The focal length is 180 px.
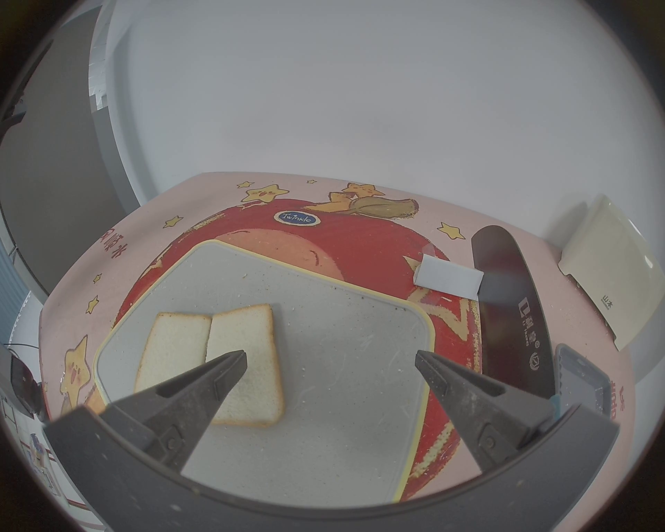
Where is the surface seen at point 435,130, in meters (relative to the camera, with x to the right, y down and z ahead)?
(0.168, -0.222, 0.223)

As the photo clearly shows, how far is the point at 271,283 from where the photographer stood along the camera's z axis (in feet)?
0.485

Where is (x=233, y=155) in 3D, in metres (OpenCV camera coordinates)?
(-0.252, -0.285, 0.379)

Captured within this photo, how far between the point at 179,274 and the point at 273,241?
109mm

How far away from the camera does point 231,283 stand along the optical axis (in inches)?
5.77

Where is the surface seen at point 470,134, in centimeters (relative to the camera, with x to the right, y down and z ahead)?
(22.1, -21.3, 20.2)

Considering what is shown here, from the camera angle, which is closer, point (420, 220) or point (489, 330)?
point (489, 330)

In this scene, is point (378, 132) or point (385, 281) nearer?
point (385, 281)

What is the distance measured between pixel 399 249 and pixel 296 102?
33.1cm

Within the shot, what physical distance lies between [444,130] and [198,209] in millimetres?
432

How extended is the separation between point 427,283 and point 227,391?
0.164 metres

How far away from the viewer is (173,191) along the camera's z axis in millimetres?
349

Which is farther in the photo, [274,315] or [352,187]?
[352,187]

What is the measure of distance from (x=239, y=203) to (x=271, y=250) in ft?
0.493

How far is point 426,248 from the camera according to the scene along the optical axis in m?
0.192

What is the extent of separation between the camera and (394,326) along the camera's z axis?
0.123 metres

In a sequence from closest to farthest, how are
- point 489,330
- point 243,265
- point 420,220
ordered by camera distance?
point 489,330 → point 243,265 → point 420,220

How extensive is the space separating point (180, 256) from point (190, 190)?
0.909ft

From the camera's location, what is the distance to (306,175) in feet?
1.175

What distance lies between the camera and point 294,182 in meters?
0.329

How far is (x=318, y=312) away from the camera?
0.427 feet

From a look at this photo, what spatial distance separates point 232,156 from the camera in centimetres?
38.1

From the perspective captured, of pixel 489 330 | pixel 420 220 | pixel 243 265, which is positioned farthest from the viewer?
pixel 420 220
